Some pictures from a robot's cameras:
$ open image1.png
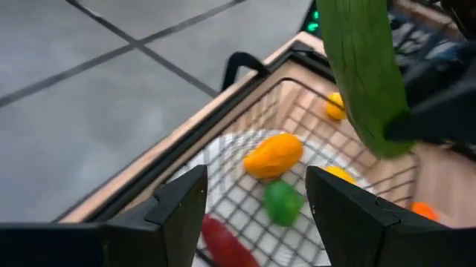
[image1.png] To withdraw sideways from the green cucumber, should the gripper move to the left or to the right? left
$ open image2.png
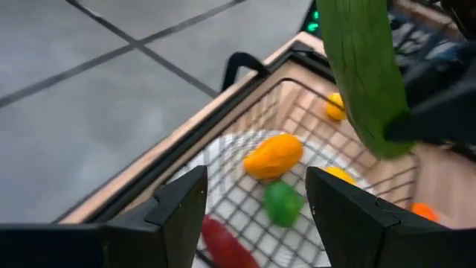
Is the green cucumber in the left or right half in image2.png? right
